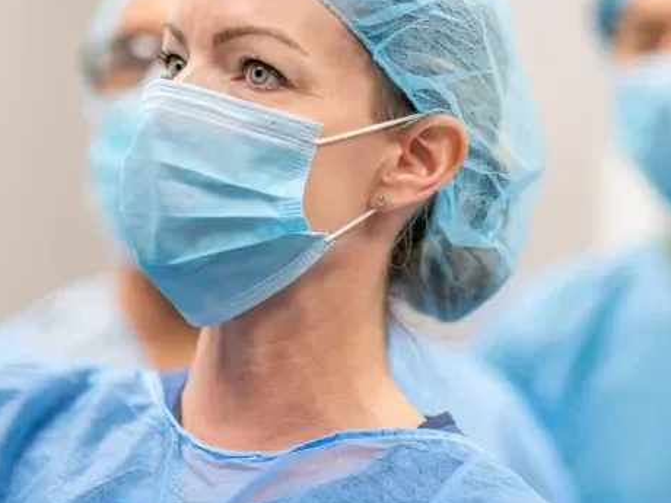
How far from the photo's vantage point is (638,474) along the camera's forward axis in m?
2.42

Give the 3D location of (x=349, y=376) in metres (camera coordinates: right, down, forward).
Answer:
(0.01, 0.12, 1.30)

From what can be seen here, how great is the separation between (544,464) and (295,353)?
98 centimetres

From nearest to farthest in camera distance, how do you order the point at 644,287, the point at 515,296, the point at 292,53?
the point at 292,53
the point at 644,287
the point at 515,296

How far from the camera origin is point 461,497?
3.87 ft

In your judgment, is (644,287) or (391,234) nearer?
(391,234)

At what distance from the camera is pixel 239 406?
4.26 feet

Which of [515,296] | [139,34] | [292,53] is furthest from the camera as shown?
[515,296]

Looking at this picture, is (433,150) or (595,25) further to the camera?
(595,25)

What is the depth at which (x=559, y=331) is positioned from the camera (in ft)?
8.79

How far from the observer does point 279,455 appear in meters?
1.23

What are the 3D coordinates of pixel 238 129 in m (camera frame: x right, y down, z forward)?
(-0.09, -0.11, 1.24)

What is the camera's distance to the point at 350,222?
1.28m

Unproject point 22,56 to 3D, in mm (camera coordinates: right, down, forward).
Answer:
(-794, -496, 3571)

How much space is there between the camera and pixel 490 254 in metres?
1.38

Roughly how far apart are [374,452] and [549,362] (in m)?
1.47

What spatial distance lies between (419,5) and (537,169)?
22 cm

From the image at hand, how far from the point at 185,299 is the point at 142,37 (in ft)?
2.99

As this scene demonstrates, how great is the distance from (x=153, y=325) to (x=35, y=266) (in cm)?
144

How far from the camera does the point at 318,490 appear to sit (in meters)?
1.22

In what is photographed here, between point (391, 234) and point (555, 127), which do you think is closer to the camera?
point (391, 234)

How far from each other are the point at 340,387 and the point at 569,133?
2.28 metres

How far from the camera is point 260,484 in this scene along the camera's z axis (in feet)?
4.00
